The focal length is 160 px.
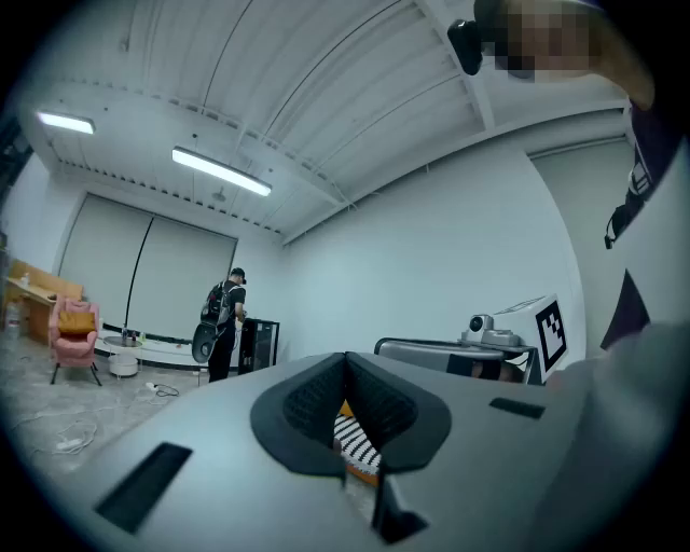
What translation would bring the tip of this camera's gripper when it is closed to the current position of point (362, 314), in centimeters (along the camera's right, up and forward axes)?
(20.6, -43.3, 170.3)

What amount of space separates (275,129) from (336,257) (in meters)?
1.814

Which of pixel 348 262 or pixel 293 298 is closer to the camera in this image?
pixel 348 262

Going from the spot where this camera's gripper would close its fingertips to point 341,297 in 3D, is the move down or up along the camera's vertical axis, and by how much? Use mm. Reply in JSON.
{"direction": "down", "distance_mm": 283}

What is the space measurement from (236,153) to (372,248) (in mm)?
2163

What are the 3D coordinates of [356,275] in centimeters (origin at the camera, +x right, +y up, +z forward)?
(15.5, -4.9, 203.4)

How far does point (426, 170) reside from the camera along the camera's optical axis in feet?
5.221

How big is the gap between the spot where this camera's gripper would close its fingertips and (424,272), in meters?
1.488

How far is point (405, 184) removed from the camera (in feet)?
5.810

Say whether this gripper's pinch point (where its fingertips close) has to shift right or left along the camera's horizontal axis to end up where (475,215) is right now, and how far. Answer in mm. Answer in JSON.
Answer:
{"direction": "right", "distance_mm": 1112}

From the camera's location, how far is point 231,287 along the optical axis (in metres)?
2.080

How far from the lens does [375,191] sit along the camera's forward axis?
2121 mm

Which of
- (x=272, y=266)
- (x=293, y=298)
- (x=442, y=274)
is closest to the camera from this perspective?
(x=442, y=274)

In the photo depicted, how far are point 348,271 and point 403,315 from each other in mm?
952

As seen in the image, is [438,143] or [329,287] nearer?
[438,143]

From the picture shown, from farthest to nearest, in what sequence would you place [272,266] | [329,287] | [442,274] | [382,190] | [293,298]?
[272,266] → [293,298] → [329,287] → [382,190] → [442,274]

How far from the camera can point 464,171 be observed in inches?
49.44

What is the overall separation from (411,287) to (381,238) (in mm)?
702

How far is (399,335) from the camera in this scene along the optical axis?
1427 mm

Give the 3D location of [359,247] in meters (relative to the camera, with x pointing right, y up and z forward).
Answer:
(0.204, 0.316, 2.104)

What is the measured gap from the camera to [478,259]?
3.498ft

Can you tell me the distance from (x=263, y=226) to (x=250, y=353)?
2.708m

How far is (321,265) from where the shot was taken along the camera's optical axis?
2631mm

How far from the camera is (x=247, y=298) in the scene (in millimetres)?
3115

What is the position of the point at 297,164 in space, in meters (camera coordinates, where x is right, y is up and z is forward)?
(-0.605, 1.387, 1.848)

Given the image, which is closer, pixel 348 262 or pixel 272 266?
pixel 348 262

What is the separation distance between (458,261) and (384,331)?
94.9cm
